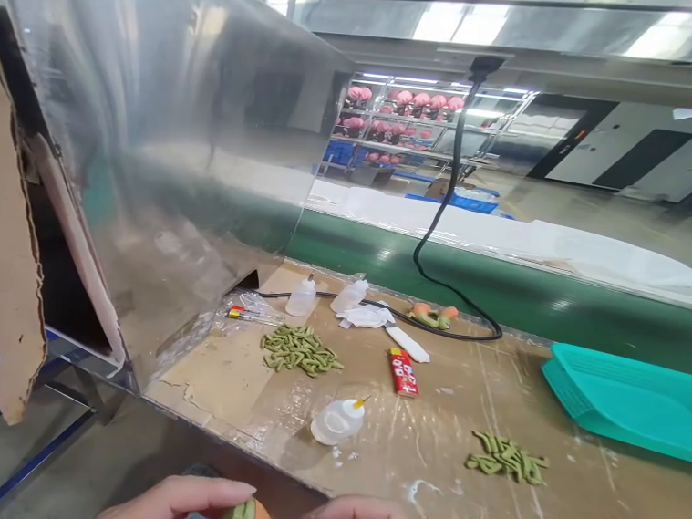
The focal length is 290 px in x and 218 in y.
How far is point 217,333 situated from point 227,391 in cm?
10.4

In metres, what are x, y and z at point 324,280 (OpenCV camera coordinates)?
(-0.043, 0.054, 0.587)

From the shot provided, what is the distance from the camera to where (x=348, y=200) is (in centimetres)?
112.5

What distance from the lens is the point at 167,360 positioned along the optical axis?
0.872ft

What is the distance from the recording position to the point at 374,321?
49.6 centimetres

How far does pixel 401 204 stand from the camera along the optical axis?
1270mm

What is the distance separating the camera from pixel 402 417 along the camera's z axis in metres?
0.36

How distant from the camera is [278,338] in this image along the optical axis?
1.268ft

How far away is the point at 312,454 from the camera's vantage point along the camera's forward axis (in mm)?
277

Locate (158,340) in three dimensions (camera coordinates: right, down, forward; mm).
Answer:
(-173, 103, 228)

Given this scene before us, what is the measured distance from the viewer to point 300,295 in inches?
17.18

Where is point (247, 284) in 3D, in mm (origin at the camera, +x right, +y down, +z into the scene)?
(-162, 56, 464)

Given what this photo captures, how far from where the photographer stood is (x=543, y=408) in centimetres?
47.7
